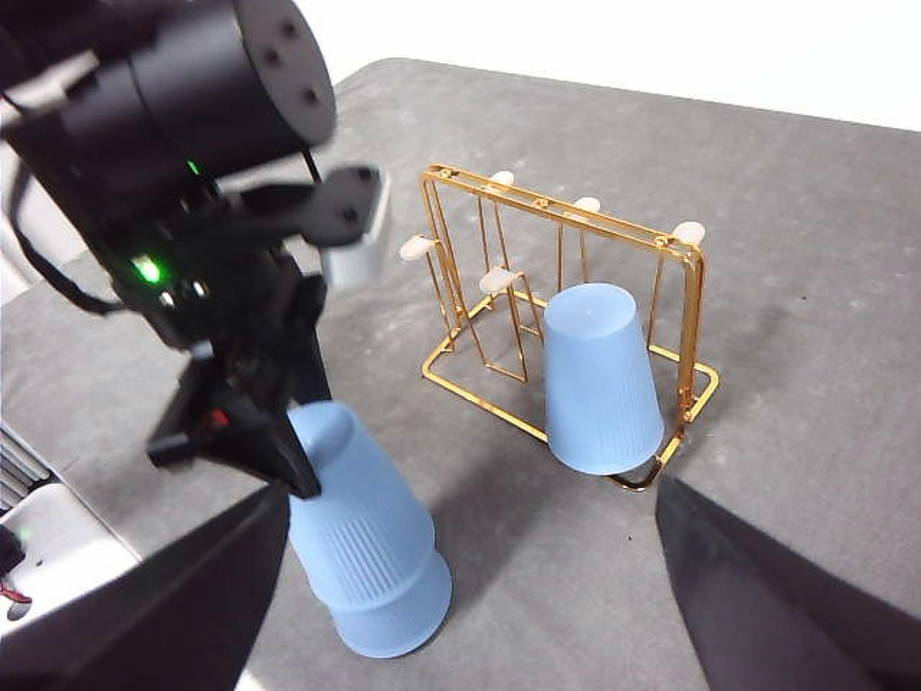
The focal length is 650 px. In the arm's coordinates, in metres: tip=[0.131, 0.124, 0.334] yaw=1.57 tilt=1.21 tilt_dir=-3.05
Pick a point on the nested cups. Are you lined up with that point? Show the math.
Nested cups: at (360, 526)
Going straight down, the gripper lands: below the picture
Error right in the picture ≈ -0.109 m
Error up in the picture ≈ 0.123 m
Picture right, in the arm's axes = (cos(yaw), sin(yaw)) = (cos(1.57), sin(1.57)) = (0.001, 1.000)
Picture up, in the arm's axes = (-sin(yaw), cos(yaw)) = (-1.000, 0.001)
Move = error right × picture right + error up × picture up = -0.109 × (0.001, 1.000) + 0.123 × (-1.000, 0.001) = (-0.123, -0.109) m
Target = tip + move = (0.131, 0.124) + (-0.123, -0.109) = (0.008, 0.015) m
Length of the move = √((-0.123)² + (-0.109)²) = 0.164 m
Lined up (within 0.02 m)? 0.164 ≥ 0.02, so no
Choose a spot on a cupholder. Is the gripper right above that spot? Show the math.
Cupholder: at (561, 210)
Going straight down, the gripper lands: below the picture
Error right in the picture ≈ 0.028 m
Error up in the picture ≈ 0.308 m
Picture right, in the arm's axes = (cos(yaw), sin(yaw)) = (cos(1.57), sin(1.57)) = (0.001, 1.000)
Picture up, in the arm's axes = (-sin(yaw), cos(yaw)) = (-1.000, 0.001)
Move = error right × picture right + error up × picture up = 0.028 × (0.001, 1.000) + 0.308 × (-1.000, 0.001) = (-0.308, 0.028) m
Target = tip + move = (0.131, 0.124) + (-0.308, 0.028) = (-0.177, 0.152) m
Length of the move = √((-0.308)² + 0.028²) = 0.309 m
Lined up (within 0.02 m)? 0.309 ≥ 0.02, so no
